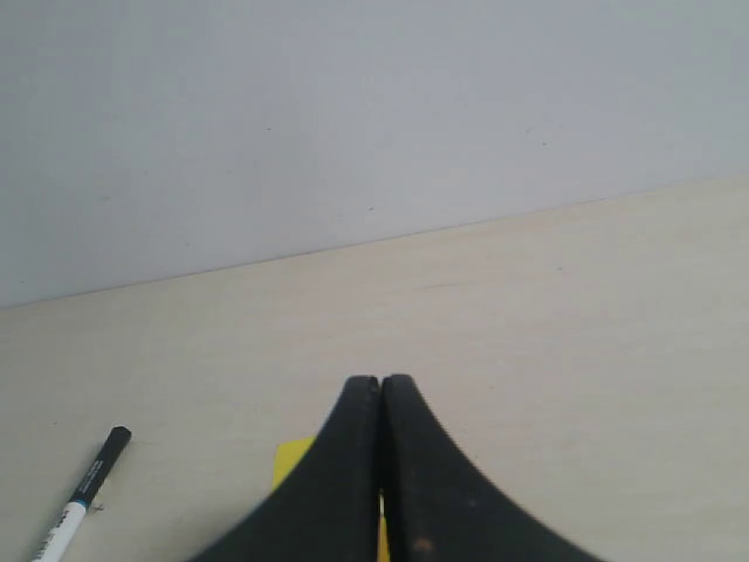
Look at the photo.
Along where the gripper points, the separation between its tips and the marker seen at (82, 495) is 21.3 cm.
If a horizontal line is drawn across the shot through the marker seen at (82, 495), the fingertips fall above it.
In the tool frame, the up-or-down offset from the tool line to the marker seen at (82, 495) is 21.3 cm down.
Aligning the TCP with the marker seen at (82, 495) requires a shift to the left.
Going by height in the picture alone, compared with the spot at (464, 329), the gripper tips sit lower.
